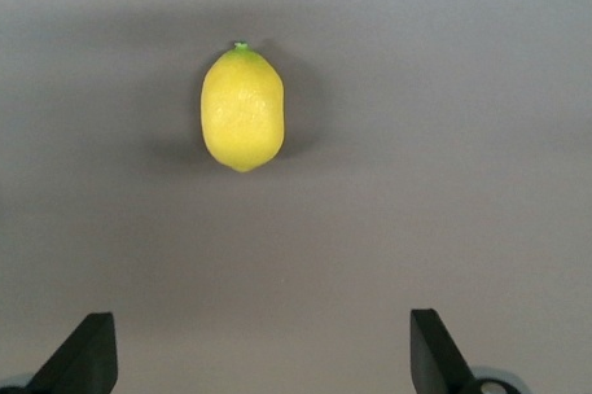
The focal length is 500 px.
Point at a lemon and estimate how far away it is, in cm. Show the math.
Pixel: (244, 122)
Opposite edges: (240, 42), (244, 171)
Size in the image = sqrt((244 - 240)^2 + (171 - 42)^2) = 129 px
True size: about 9.4 cm
Distance from the camera = focal length * true size / size in the image = 500 * 9.4 / 129 = 36.4 cm
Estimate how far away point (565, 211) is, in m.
0.41
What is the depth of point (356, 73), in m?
0.38
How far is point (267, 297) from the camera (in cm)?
45.2
